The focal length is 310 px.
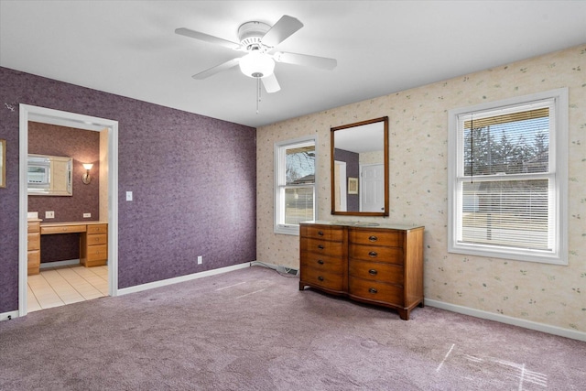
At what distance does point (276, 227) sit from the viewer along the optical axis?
16.7 ft

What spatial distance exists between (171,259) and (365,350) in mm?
2934

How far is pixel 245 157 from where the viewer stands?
5.28 meters

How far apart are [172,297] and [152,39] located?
274 centimetres

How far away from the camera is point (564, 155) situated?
2613 millimetres

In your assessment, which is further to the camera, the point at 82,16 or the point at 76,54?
the point at 76,54

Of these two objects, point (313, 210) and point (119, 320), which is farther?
point (313, 210)

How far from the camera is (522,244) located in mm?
2902

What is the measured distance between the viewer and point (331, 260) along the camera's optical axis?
362cm

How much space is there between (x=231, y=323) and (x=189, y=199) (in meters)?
2.17

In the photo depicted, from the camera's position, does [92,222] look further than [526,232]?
Yes

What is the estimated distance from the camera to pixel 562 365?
2.17 m

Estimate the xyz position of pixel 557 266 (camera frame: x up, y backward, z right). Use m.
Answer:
(-0.60, -2.66, 2.26)

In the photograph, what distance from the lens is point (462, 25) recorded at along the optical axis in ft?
7.44

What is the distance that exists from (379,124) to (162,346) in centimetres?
325

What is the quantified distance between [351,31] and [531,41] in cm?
147

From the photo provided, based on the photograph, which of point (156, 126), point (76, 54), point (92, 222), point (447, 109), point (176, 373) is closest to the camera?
point (176, 373)

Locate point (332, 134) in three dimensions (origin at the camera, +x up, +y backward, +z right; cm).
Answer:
(85, -432, 55)

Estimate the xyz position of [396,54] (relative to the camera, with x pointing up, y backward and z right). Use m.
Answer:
(1.24, -2.73, 0.90)

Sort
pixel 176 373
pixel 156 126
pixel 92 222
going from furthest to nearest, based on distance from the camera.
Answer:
pixel 92 222 → pixel 156 126 → pixel 176 373

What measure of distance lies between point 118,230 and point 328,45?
3.16m

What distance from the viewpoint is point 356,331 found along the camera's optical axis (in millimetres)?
2736

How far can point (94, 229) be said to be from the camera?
5.29 meters
